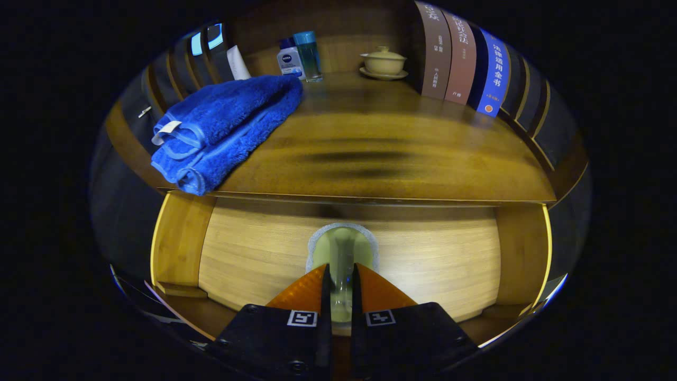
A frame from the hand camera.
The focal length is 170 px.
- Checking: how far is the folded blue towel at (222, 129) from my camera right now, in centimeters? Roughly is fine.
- 11cm.
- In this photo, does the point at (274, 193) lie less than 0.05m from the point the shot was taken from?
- No.
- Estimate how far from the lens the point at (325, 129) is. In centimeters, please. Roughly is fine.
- 15cm.
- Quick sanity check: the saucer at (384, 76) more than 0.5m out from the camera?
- No.
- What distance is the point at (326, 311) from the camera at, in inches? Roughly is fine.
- 3in.
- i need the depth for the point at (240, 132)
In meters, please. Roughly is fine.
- 0.13m.
